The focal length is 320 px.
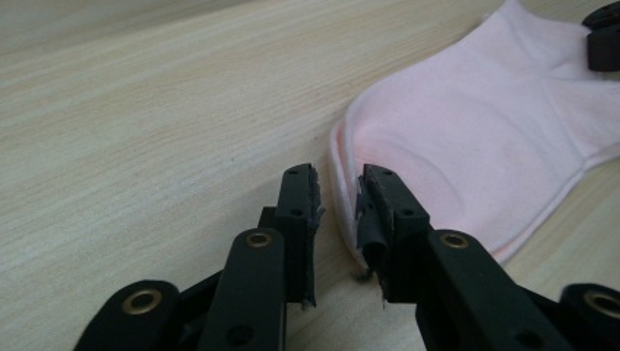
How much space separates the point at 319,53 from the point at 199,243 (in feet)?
0.333

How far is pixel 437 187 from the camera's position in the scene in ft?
0.366

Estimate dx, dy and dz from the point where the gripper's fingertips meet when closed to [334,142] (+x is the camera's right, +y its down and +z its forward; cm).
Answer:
(-0.1, -1.8, 0.4)

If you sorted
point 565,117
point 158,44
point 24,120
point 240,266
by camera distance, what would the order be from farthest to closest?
point 565,117
point 158,44
point 24,120
point 240,266

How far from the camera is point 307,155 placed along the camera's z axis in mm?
124

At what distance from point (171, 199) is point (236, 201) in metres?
0.021

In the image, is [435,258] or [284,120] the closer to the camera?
[435,258]

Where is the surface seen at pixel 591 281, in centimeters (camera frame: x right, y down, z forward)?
(11.1, 4.2, 12.4)

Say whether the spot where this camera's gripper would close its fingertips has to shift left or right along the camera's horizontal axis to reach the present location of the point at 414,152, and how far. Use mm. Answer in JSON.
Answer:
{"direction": "right", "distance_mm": 29}

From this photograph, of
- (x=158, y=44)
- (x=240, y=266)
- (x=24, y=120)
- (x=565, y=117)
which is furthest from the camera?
(x=565, y=117)

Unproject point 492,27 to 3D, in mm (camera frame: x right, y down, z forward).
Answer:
(105, -85, 180)

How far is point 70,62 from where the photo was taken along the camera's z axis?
12.2cm

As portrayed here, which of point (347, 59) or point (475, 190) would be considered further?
point (347, 59)

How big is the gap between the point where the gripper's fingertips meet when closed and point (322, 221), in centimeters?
1.8

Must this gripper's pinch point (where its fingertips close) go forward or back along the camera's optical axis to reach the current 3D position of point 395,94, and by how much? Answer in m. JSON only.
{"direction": "forward", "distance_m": 0.021}

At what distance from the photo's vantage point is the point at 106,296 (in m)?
0.091

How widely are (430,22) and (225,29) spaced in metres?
0.114

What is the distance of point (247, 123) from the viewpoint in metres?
0.125

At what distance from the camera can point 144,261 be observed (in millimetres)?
97

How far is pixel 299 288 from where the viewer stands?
2.98 inches

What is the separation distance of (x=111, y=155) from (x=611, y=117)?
0.237 m

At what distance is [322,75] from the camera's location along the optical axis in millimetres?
144

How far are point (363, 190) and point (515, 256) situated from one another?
59 mm

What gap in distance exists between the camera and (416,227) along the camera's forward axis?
7.2cm

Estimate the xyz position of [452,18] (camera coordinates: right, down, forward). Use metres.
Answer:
(0.085, -0.092, 0.185)

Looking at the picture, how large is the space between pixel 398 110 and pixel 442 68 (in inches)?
1.82
